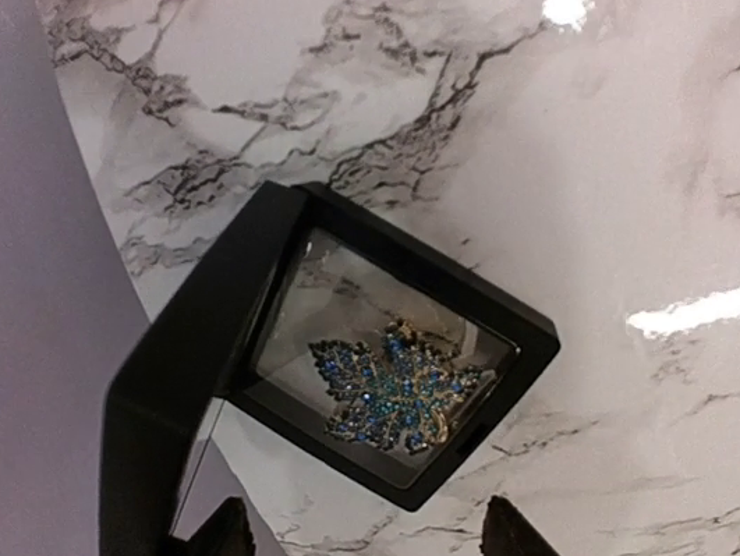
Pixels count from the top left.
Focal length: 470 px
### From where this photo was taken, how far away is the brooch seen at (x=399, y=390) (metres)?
Roughly 0.115 m

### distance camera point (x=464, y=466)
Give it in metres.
Roughly 0.128 m

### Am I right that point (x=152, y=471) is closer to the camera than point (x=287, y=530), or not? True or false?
True

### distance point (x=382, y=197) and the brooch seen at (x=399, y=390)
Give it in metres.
Roughly 0.047 m

